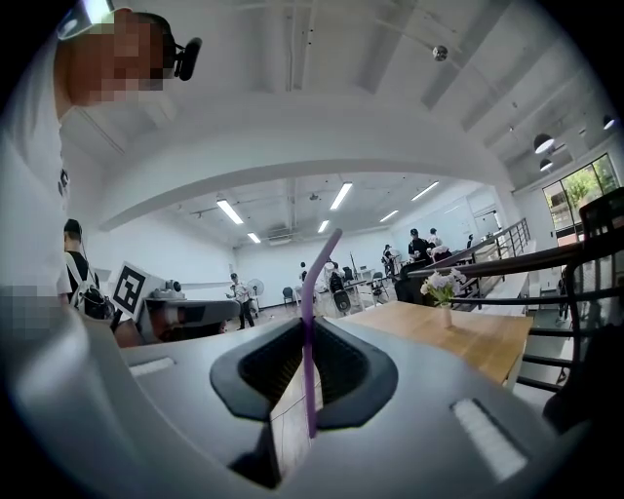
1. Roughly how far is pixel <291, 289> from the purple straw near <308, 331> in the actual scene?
5.88 metres
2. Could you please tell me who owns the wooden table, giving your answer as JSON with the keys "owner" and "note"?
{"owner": null, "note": "The photo can't show who owns the table."}
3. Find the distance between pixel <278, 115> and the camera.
1.25 metres
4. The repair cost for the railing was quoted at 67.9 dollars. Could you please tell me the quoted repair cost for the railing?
67.9 dollars
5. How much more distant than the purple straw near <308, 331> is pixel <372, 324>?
0.88 metres
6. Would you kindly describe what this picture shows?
A wide-angle view from a gripper holding a thin purple object, in a bright white room with a wooden table, flowers and several people in the background.
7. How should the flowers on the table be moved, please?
Hold the vase gently, keeping it upright.
